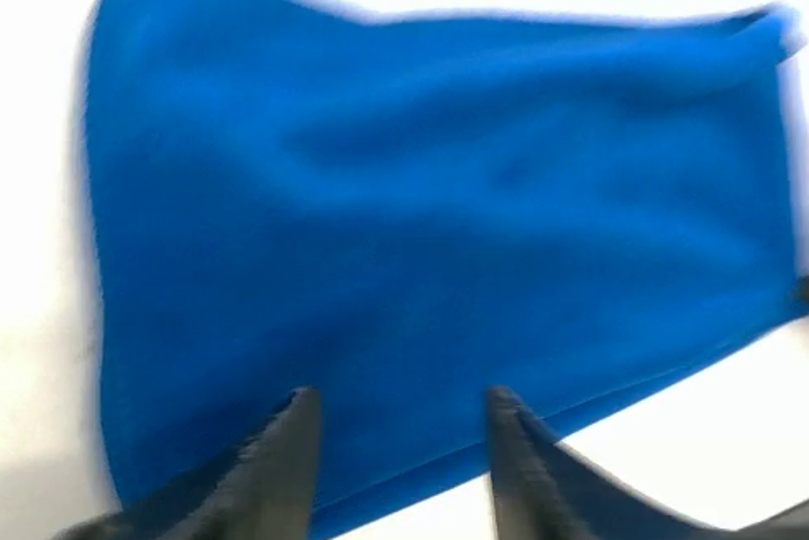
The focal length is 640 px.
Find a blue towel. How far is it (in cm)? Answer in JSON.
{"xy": [404, 215], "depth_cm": 19.0}
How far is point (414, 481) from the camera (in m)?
0.214
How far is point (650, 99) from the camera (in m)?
0.235
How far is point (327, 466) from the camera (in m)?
0.196
